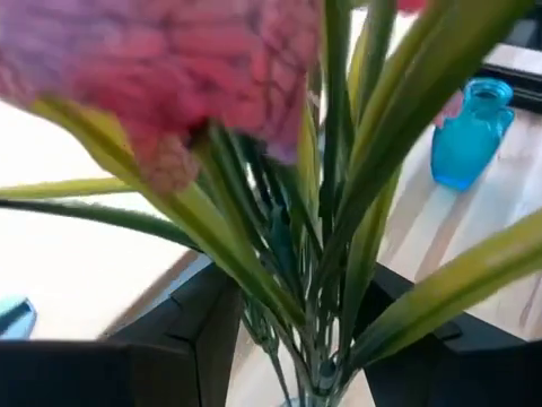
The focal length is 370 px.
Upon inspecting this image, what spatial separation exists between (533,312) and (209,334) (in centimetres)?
40.4

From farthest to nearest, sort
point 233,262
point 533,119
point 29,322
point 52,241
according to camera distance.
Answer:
point 533,119
point 52,241
point 29,322
point 233,262

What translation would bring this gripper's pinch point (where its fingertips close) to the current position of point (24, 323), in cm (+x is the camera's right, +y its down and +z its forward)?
(-28.1, 11.3, 28.5)

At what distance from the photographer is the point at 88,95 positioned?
0.060 m

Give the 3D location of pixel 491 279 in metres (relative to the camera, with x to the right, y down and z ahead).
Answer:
(0.041, 0.014, 0.069)

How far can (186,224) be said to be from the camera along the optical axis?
7.3cm

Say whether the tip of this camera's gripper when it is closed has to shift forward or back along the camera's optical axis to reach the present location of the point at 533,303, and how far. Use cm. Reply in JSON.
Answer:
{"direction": "forward", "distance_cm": 25.2}

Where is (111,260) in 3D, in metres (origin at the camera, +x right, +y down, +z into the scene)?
(-0.196, 0.070, 0.442)

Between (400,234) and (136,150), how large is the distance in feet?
1.326

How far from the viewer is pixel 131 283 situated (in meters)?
0.420

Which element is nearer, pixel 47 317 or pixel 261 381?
pixel 261 381

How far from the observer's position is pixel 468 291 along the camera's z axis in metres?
0.069

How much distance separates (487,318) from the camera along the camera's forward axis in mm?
357

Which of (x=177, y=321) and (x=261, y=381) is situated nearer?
(x=177, y=321)

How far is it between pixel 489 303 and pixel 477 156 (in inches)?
6.43

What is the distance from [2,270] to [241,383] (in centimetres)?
33.7

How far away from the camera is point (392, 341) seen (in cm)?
7.4

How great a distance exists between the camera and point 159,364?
1.57 inches

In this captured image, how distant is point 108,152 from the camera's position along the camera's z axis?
0.213 feet

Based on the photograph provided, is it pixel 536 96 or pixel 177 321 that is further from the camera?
pixel 536 96

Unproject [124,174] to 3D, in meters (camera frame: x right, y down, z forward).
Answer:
(-0.027, -0.005, 0.067)

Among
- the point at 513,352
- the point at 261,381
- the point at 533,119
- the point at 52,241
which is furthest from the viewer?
the point at 533,119

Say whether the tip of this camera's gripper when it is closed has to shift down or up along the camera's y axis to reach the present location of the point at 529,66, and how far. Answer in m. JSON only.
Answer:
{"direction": "up", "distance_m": 0.241}

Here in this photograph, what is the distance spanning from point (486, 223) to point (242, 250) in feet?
1.412

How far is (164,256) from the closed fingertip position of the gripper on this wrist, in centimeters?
36.1

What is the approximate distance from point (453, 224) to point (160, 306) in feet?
1.412

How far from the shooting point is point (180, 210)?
72 mm
